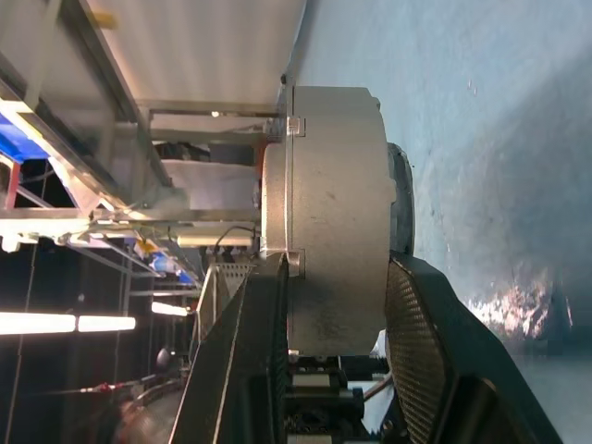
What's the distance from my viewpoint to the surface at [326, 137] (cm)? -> approx. 9.5 cm
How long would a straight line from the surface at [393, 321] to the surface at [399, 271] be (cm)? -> approx. 1.3 cm
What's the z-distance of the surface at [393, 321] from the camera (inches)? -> approx. 3.3 in
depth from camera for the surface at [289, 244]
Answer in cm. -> approx. 8.9 cm
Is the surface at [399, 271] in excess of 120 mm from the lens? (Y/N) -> N
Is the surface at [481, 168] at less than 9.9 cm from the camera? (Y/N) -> N
